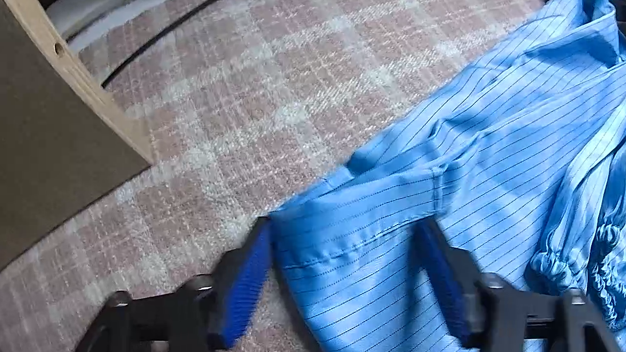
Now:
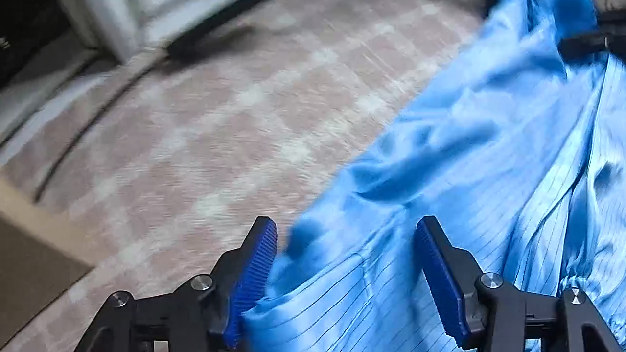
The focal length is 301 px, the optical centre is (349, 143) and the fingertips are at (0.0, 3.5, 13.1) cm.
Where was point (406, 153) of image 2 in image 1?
[477, 93]
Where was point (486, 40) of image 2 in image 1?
[545, 19]
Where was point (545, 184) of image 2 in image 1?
[592, 144]
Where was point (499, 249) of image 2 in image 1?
[549, 191]
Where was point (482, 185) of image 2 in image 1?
[544, 132]
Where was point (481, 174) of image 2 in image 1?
[544, 122]
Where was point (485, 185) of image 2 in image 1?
[546, 132]
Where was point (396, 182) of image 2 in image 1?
[469, 117]
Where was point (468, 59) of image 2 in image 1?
[530, 31]
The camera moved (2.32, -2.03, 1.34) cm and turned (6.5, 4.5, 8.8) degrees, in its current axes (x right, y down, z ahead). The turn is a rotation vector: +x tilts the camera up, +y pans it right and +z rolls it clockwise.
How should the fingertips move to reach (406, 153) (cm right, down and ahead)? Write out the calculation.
Same point in image 1: (477, 93)
Lens distortion: too large to triangulate
Estimated depth ≈ 12.6 cm
Right of the camera = (x - centre x) * depth / focal length = (406 - 349) * 12.6 / 301 = 2.4 cm
Down from the camera = (y - centre y) * depth / focal length = (153 - 143) * 12.6 / 301 = 0.4 cm
Offset = (right, down, depth) - fingertips = (2.4, 0.4, 12.6) - (0.0, 3.5, 13.1) = (2.4, -3.1, -0.5) cm
Is that point where the fingertips would close? no
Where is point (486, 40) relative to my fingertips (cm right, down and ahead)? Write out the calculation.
Same point in image 1: (545, 19)
Lens distortion: too large to triangulate
Estimated depth ≈ 16.3 cm
Right of the camera ≈ 8.4 cm
Down from the camera ≈ -6.3 cm
Offset = (right, down, depth) - fingertips = (8.4, -6.3, 16.3) - (0.0, 3.5, 13.1) = (8.4, -9.8, 3.2) cm
Is that point where the fingertips would close? no
